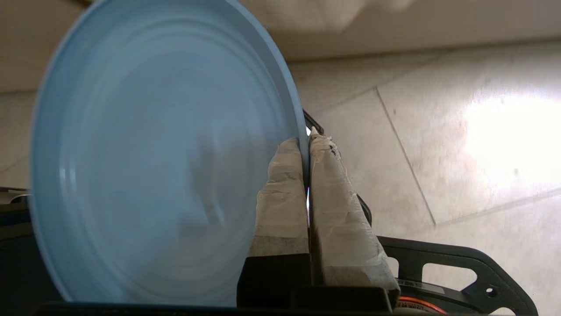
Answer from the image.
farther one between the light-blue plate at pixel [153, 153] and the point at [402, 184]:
the point at [402, 184]
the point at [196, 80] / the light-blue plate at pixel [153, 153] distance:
6 cm
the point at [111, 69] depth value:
18 cm
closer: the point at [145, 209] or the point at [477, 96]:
the point at [145, 209]
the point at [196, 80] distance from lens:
17 cm
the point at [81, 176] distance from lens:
19 cm
